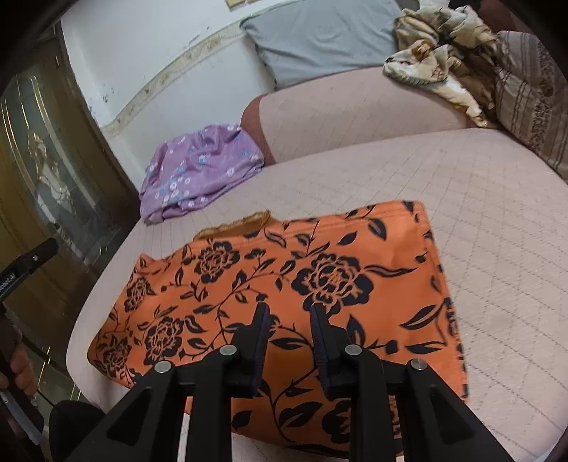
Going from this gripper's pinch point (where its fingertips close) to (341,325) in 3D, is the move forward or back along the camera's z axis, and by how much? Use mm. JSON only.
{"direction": "forward", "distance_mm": 36}

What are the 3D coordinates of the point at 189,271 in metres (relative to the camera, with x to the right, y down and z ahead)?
(-0.144, 0.032, 0.295)

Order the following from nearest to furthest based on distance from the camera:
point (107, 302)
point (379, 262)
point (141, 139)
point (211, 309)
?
point (379, 262), point (211, 309), point (107, 302), point (141, 139)

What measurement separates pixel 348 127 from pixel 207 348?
60.0 centimetres

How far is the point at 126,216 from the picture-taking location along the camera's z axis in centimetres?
100.3

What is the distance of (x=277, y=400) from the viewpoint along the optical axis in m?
0.131

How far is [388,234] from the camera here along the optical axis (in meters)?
0.210

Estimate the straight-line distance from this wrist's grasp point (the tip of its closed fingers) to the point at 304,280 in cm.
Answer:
9.0

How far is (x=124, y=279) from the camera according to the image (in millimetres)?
436

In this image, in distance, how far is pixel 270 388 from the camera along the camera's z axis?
14.1 centimetres

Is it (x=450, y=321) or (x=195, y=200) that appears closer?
(x=450, y=321)

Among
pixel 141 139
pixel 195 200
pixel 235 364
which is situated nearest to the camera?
pixel 235 364

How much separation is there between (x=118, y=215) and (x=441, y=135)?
147.2 centimetres

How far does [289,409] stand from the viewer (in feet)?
0.404

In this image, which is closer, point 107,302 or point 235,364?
point 235,364

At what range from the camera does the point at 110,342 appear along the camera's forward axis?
237 millimetres

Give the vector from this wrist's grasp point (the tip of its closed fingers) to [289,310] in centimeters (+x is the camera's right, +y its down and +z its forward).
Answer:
(0.0, 1.9, 6.6)

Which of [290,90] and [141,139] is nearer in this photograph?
[290,90]

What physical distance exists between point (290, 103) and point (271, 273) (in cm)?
54.5

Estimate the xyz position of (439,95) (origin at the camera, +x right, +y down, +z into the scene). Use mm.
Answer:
(423, -432, 381)

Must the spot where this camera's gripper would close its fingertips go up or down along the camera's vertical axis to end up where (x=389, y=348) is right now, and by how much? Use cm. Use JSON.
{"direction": "down", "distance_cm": 3.4}

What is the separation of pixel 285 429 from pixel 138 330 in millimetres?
248

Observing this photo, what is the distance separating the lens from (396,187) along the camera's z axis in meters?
0.314

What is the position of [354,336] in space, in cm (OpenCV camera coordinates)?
(5.1, 6.7, 15.3)

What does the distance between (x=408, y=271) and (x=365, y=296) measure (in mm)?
47

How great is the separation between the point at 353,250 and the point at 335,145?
1.488 feet

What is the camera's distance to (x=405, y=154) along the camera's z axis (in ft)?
1.269
